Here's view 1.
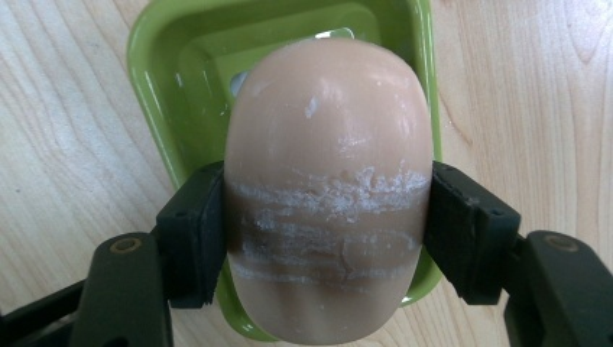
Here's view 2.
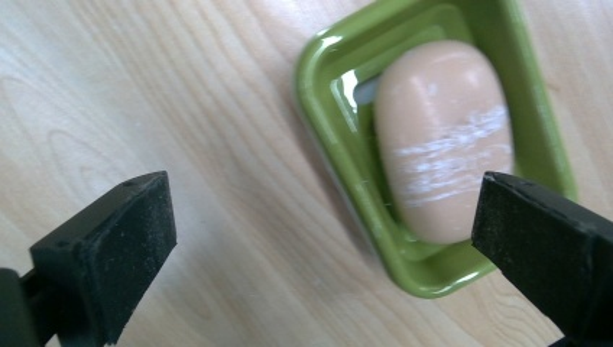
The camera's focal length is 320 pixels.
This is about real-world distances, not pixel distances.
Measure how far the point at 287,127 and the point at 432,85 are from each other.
7.0 centimeters

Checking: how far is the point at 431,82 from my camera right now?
12.4 centimeters

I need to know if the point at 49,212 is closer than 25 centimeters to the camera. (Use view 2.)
yes

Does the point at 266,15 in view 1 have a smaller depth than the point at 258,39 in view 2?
yes

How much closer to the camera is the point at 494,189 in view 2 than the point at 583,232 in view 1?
9.7 centimeters

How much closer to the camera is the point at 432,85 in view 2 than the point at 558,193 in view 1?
4.5 centimeters

